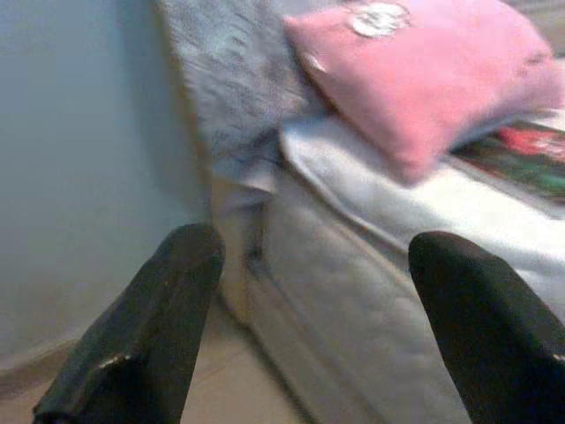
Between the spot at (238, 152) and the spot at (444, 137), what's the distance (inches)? 11.5in
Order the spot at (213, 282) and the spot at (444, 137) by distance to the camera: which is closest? the spot at (213, 282)
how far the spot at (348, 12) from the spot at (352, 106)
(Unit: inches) 5.3in
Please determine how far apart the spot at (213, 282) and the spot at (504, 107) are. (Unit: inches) 21.7in
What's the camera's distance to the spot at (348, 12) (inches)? 19.4in
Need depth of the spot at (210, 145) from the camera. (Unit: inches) 20.7in
